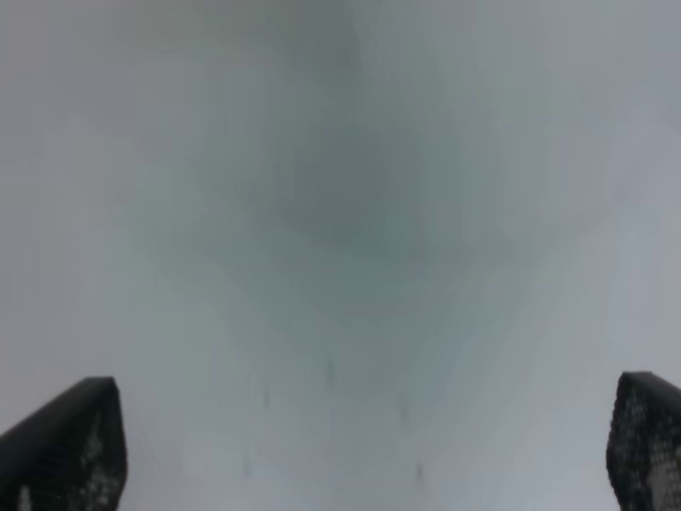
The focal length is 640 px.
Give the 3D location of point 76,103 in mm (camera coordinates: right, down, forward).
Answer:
(-100, -59, 246)

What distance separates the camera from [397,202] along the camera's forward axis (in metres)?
0.24

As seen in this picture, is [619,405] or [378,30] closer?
[619,405]

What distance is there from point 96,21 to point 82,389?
7.10 inches

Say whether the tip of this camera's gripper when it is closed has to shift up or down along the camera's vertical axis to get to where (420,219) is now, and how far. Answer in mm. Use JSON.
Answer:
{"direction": "up", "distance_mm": 45}

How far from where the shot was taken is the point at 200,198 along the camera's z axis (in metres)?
0.24

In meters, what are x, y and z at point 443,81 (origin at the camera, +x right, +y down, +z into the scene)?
(0.038, -0.064, 0.233)

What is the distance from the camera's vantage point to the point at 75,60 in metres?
0.24

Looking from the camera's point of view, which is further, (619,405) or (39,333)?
(39,333)

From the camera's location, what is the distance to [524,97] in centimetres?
23.0

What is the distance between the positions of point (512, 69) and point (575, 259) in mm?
71

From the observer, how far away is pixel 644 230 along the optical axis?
22.9 centimetres

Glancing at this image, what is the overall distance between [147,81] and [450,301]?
14.1 centimetres

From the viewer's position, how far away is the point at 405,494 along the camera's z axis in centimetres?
24.4

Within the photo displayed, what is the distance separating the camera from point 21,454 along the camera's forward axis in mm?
89

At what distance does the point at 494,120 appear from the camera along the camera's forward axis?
0.23m

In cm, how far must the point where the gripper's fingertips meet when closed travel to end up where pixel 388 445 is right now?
13.1

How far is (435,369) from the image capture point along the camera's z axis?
0.24 m

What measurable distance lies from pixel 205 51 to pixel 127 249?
0.08 metres

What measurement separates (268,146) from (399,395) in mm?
106

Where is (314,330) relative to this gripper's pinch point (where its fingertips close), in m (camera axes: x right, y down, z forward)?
(-0.014, -0.004, 0.123)

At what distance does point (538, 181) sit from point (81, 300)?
0.18 meters

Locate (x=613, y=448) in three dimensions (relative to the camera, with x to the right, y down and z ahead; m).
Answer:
(0.051, 0.035, 0.119)

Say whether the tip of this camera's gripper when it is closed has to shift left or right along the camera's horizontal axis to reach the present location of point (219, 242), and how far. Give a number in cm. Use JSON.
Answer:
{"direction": "left", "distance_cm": 5.0}
